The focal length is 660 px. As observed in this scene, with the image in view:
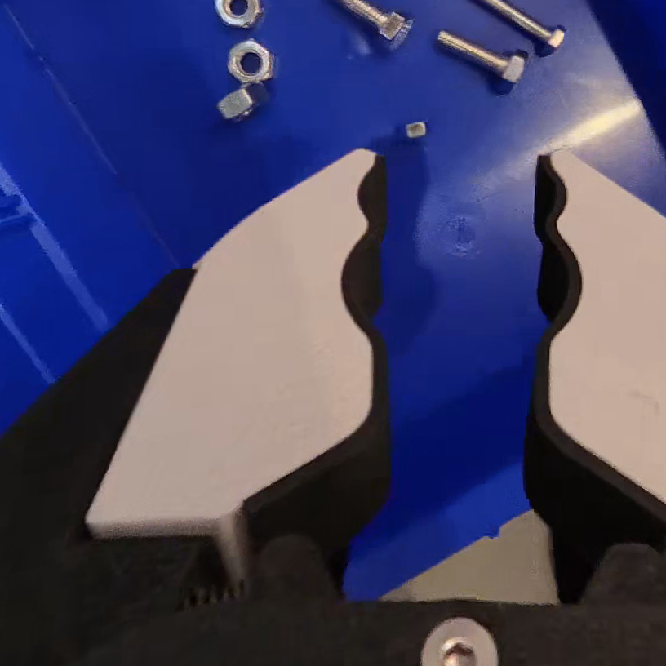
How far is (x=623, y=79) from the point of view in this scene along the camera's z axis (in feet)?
0.67

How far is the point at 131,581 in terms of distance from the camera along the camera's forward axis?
0.07 m

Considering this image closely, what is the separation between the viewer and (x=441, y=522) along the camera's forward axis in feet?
0.69

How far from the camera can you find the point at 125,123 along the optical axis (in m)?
0.23

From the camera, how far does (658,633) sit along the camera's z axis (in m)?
0.05

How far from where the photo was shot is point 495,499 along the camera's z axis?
0.672 ft

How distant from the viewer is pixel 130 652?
59 millimetres
